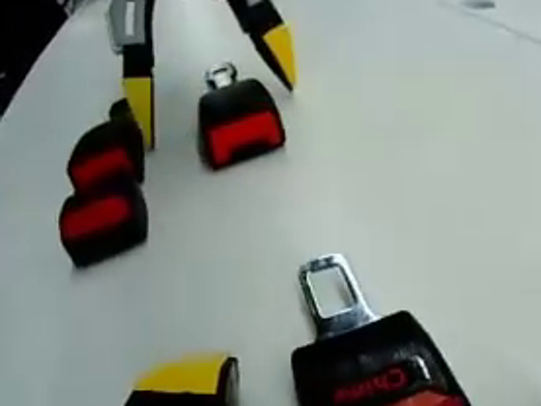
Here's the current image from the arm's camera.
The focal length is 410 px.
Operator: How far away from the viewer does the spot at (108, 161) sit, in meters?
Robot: 0.250 m
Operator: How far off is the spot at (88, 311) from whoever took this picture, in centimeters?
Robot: 19.8 cm
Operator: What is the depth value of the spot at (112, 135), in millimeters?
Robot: 262 mm
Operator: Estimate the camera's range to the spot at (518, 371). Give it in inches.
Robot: 4.8 in
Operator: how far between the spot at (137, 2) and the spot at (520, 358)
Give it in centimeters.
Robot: 29.8 cm
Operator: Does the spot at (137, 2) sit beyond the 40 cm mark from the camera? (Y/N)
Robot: N
